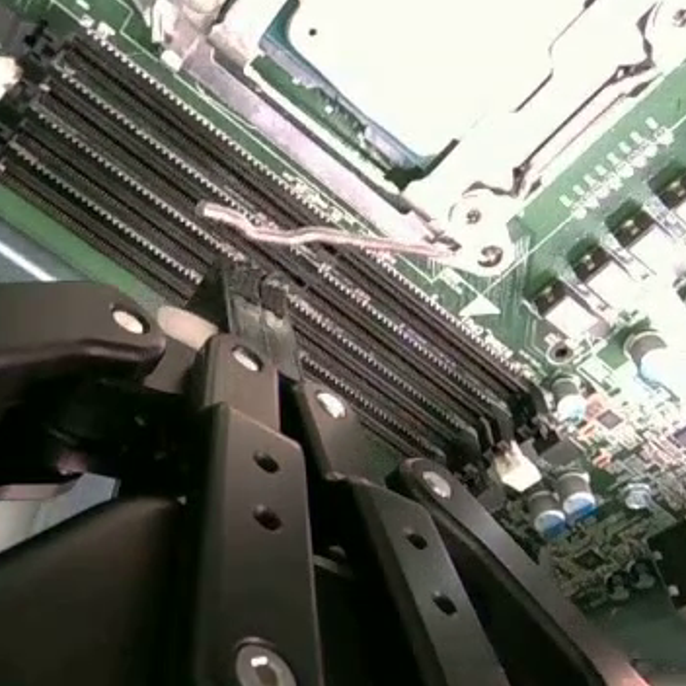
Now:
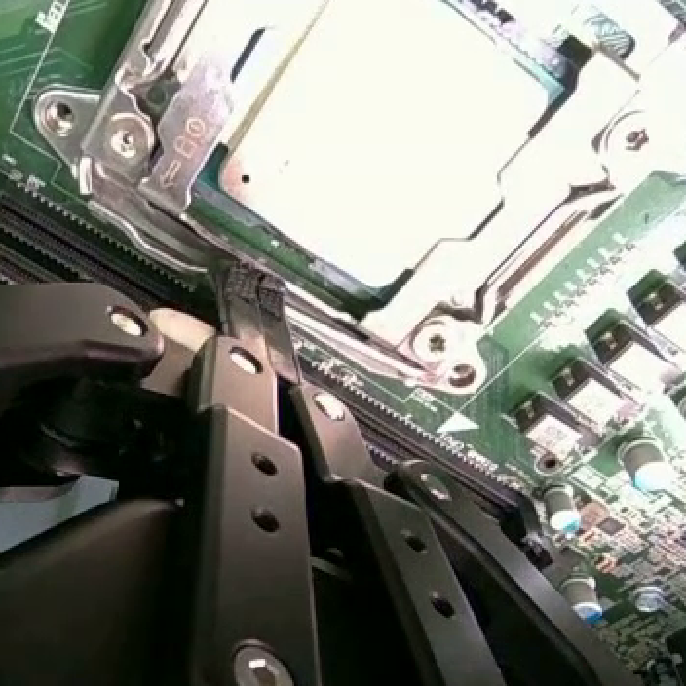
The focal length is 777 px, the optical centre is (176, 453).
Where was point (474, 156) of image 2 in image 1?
[530, 25]
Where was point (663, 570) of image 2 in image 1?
[653, 467]
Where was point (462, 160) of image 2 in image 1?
[518, 28]
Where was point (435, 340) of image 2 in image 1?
[471, 214]
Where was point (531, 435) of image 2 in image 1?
[548, 318]
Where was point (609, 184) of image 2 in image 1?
[650, 63]
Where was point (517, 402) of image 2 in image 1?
[538, 287]
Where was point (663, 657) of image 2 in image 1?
[643, 558]
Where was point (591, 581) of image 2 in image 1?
[586, 476]
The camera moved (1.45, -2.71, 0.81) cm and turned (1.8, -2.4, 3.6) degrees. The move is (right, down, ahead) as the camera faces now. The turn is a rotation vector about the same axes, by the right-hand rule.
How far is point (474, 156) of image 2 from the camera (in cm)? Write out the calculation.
Match in image 1: (530, 25)
Lens distortion: too large to triangulate
Depth by eye ≈ 12.9 cm
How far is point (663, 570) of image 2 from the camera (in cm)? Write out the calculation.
Match in image 1: (653, 467)
Lens distortion: too large to triangulate
Depth by eye ≈ 19.0 cm
